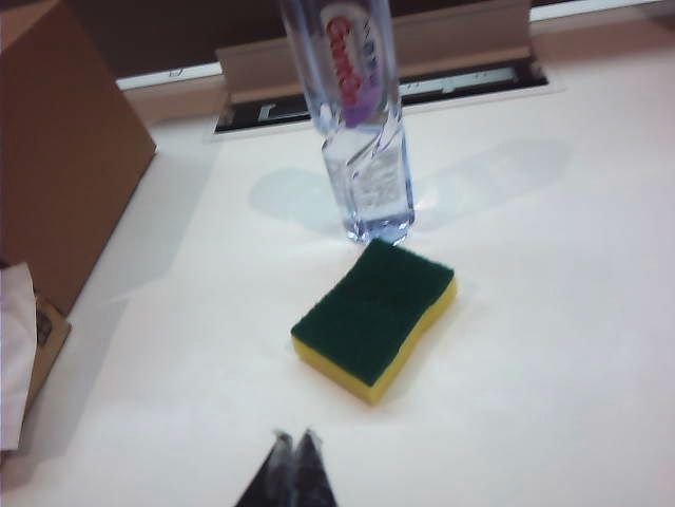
distance from the spot at pixel 321,228 to the spot at pixel 365,413 (millimeters): 176
real distance the yellow sponge seen at 375,318 to the spot at pixel 330,282 (millimeters): 72
nearer the camera, the yellow sponge seen at 375,318 or the spot at pixel 458,230: yellow sponge seen at 375,318
estimated depth of the spot at pixel 96,436 (millimeters): 331
estimated 3D distance, the spot at pixel 96,436 to the spot at pixel 437,457 (millimeters): 230
distance from camera to the spot at pixel 321,228 (millimeters): 426
